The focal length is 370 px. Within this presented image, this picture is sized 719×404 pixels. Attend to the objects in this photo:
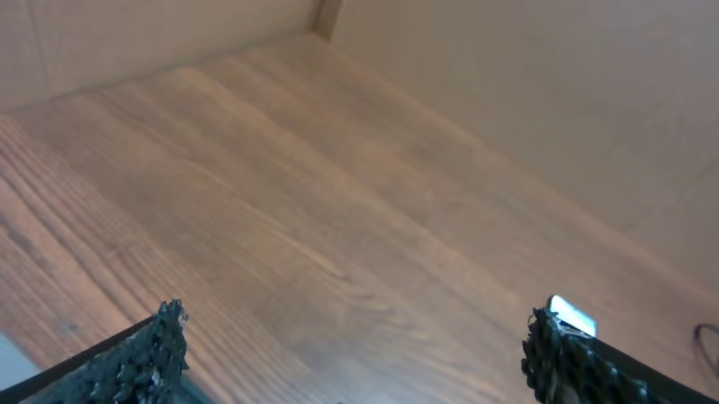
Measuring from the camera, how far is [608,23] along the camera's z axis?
0.641 metres

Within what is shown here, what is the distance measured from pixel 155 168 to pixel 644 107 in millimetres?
831

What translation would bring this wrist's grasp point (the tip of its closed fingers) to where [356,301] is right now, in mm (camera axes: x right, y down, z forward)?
(-4, 87, 354)

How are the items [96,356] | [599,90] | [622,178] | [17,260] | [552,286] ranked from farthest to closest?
[622,178], [599,90], [552,286], [17,260], [96,356]

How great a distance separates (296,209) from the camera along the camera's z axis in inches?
20.24

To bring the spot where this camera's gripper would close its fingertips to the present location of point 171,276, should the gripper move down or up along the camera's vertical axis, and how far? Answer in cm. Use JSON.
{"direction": "down", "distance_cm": 4.6}

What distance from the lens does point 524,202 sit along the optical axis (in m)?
0.732

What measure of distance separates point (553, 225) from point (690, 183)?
26.8 centimetres

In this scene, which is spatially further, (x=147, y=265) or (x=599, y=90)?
(x=599, y=90)

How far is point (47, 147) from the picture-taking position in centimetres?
44.3

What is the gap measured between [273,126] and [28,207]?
13.34 inches

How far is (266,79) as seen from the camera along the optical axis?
27.84 inches

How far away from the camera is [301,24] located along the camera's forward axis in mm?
902

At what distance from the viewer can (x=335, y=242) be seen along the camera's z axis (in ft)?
1.634

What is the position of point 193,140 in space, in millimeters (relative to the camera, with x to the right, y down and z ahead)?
(-244, -91, 532)

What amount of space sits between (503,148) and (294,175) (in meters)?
0.518

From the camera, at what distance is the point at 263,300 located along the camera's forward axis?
16.13 inches

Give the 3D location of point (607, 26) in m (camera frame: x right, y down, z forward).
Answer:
(0.440, -0.315, 0.644)

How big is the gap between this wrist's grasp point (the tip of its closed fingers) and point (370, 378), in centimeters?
33.5

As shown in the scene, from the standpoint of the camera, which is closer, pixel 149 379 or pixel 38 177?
pixel 149 379

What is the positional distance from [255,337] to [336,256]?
0.481 ft

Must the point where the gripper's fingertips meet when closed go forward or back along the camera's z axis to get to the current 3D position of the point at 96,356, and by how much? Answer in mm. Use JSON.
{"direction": "back", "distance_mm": 28}

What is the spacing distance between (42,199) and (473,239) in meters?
0.577

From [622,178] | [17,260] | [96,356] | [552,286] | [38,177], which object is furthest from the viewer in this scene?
[622,178]

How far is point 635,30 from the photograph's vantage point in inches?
24.74

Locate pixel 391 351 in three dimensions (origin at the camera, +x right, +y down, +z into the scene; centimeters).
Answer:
(3.6, 17.2, 42.1)

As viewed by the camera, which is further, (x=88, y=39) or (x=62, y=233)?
(x=88, y=39)
